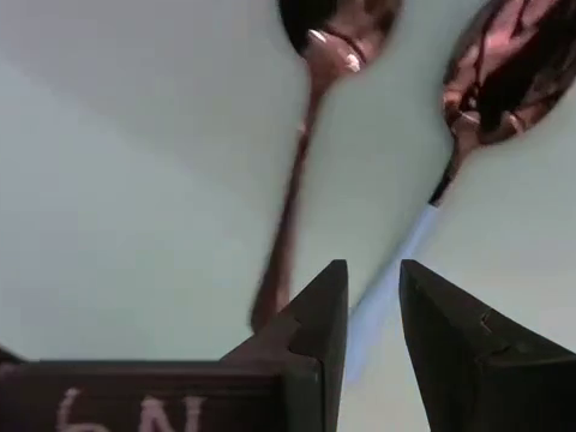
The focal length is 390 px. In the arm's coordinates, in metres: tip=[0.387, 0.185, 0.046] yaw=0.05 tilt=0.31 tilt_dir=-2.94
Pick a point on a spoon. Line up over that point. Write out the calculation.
Spoon: at (521, 52)
Where the gripper would land: (407, 218)
Offset right in the image ≈ 0.030 m
Offset up in the image ≈ 0.059 m
Image right, in the arm's axes = (cos(yaw), sin(yaw)) = (cos(0.05), sin(0.05)) = (0.999, 0.050)
Image up, in the arm's axes = (-sin(yaw), cos(yaw)) = (-0.050, 0.999)
Move = offset right · image right + offset up · image up = 0.030 · (0.999, 0.050) + 0.059 · (-0.050, 0.999) = (0.027, 0.060) m
Goal = tip + move = (0.387, 0.185) + (0.027, 0.060) = (0.414, 0.245) m
Distance to move = √(0.027² + 0.060²) = 0.066 m
Lined up before moving (within 0.02 m)? 0.066 ≥ 0.02, so no
